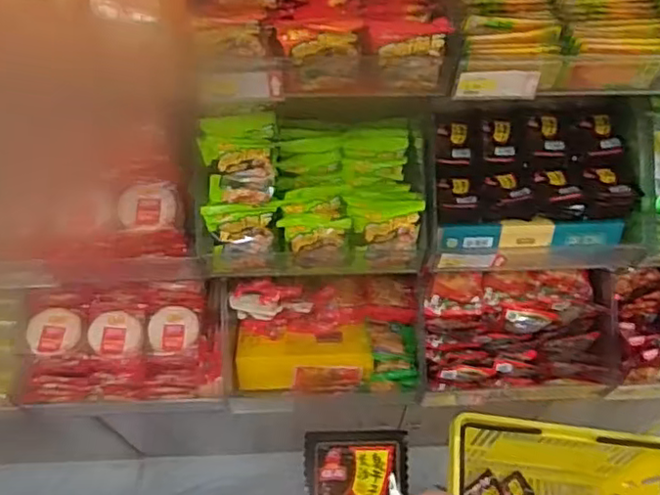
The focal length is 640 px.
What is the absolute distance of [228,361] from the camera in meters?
0.968

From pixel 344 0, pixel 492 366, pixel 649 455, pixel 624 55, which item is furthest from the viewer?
pixel 649 455

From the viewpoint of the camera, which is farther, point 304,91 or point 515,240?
point 515,240

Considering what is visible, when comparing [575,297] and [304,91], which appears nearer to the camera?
[304,91]

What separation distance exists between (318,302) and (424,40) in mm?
452

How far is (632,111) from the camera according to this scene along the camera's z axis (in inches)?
35.32

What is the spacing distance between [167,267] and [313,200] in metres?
0.244

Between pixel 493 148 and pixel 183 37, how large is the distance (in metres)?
0.449

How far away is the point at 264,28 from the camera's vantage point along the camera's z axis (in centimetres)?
72.5

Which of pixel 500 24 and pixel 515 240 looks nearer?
pixel 500 24

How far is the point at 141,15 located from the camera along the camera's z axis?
28.60 inches

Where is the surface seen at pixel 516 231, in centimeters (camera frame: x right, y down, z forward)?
(26.4, -2.1, 89.8)

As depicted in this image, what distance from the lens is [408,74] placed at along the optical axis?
759 mm

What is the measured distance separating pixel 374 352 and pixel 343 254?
222 millimetres

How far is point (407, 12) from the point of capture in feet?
2.728

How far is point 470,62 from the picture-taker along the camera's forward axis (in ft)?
2.467

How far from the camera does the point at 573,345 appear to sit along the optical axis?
3.234ft

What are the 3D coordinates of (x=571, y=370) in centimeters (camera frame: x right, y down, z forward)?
(38.1, 19.4, 97.6)

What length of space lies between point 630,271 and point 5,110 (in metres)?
0.901

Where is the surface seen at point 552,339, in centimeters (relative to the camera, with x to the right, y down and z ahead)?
(35.0, 14.6, 97.9)

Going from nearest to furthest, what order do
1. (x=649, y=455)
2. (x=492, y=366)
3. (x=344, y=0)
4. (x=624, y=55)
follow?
(x=624, y=55)
(x=344, y=0)
(x=492, y=366)
(x=649, y=455)

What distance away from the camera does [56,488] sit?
1.543m

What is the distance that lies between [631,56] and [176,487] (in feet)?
4.370
